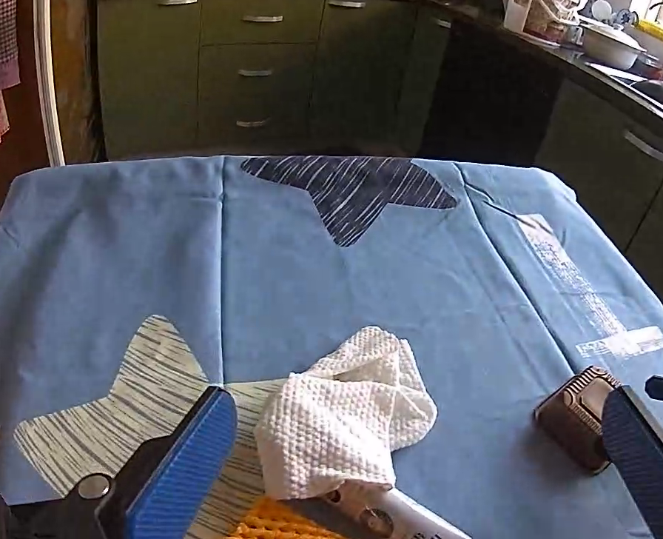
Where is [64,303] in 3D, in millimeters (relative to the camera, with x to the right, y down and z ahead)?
(-224, 27, 330)

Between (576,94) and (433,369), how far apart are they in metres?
1.00

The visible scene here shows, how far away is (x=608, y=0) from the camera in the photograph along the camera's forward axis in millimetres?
1288

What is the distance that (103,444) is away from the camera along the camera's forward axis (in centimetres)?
25.0

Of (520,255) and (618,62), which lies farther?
(618,62)

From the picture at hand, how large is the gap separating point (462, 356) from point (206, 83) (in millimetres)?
1641

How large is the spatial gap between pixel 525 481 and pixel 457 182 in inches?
13.45

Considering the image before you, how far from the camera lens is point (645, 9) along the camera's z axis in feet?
3.93

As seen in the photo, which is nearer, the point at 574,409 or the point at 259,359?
the point at 574,409

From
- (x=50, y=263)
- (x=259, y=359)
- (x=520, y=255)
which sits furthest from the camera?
(x=520, y=255)

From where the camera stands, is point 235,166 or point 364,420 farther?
point 235,166

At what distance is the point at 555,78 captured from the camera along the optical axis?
103.7 centimetres

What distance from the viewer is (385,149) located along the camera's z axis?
205.4 cm

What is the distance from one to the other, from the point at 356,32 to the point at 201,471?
185.5 cm

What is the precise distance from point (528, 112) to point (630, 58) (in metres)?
0.42

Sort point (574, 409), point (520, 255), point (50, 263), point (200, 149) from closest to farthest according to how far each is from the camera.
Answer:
1. point (574, 409)
2. point (50, 263)
3. point (520, 255)
4. point (200, 149)

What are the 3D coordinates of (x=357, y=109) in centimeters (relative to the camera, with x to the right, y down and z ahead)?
(9.8, -69.5, 190.4)

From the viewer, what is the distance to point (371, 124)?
6.491ft

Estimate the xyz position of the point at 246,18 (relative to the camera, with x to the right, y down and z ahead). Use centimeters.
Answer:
(-35.6, -92.7, 151.1)

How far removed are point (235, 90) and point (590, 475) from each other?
1767 mm

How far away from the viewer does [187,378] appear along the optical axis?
0.971ft

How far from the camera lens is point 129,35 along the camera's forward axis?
1.41 meters

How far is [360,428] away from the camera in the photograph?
10.10 inches
